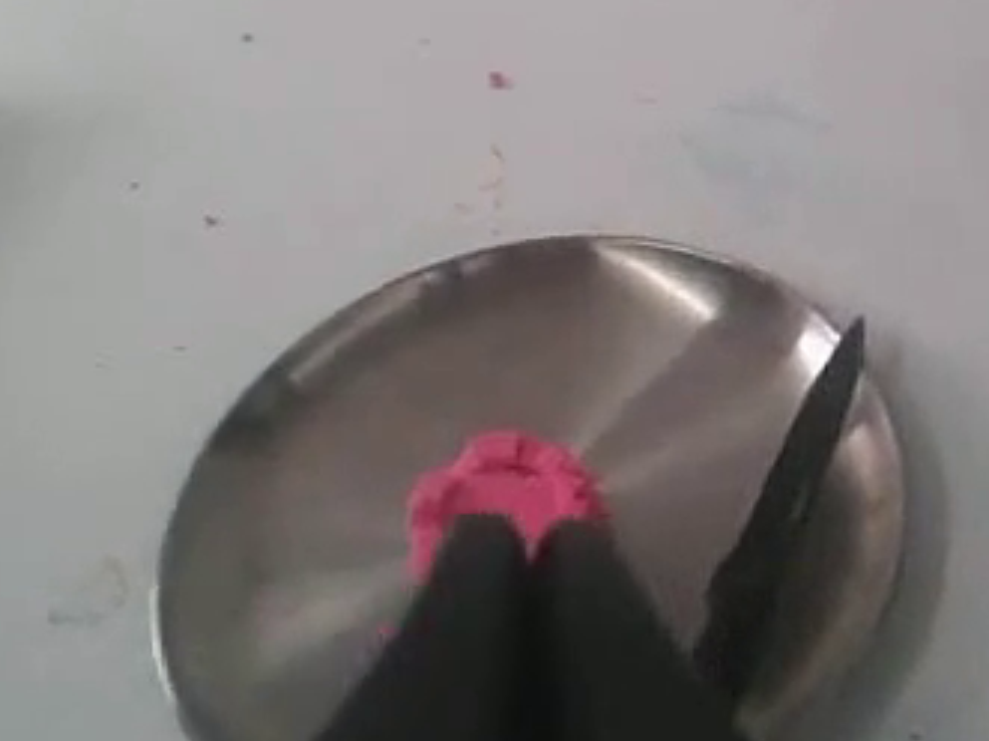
From the hand's current position, the knife @ (787, 494) is to the right.
The estimated depth of the knife @ (787, 494) from the camera is 509 mm.
